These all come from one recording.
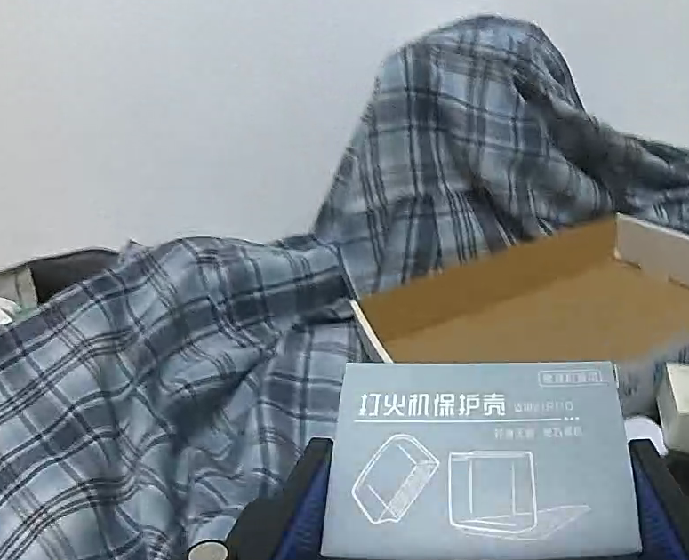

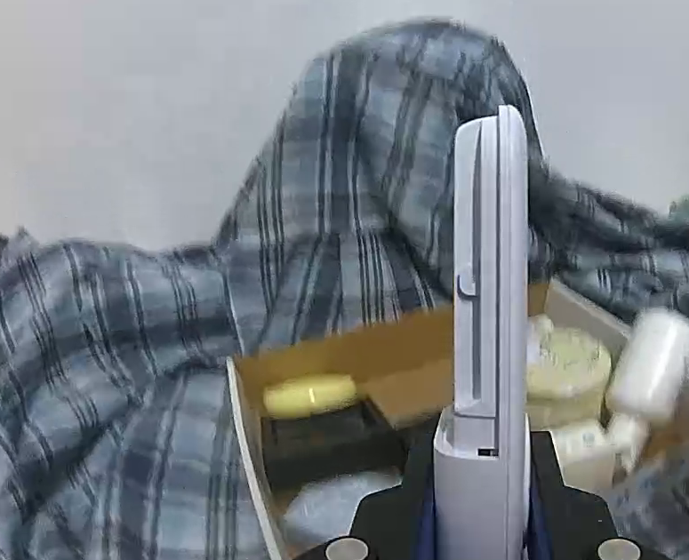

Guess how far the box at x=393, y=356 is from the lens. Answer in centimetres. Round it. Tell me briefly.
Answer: About 36 centimeters.
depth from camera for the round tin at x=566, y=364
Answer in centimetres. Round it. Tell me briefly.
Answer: Around 28 centimeters.
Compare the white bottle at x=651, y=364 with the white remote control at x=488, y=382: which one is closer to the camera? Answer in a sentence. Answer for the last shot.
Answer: The white remote control is closer.
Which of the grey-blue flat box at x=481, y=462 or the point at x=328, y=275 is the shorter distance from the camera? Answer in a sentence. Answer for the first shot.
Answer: The grey-blue flat box at x=481, y=462 is nearer.
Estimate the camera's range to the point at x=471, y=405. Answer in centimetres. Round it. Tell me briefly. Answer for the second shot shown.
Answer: Close to 9 centimeters.
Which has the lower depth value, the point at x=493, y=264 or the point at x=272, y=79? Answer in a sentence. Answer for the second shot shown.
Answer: The point at x=493, y=264 is nearer.
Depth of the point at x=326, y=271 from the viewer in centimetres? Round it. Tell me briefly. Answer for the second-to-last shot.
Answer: 46 centimeters or so.
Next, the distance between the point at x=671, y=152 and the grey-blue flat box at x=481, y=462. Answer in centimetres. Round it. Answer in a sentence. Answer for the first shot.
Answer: My estimate is 46 centimeters.
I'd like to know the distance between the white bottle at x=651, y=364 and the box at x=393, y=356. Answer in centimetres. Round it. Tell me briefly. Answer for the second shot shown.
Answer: ~17 centimeters
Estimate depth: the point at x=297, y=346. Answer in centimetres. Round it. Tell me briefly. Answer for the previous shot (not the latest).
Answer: Depth: 39 centimeters.
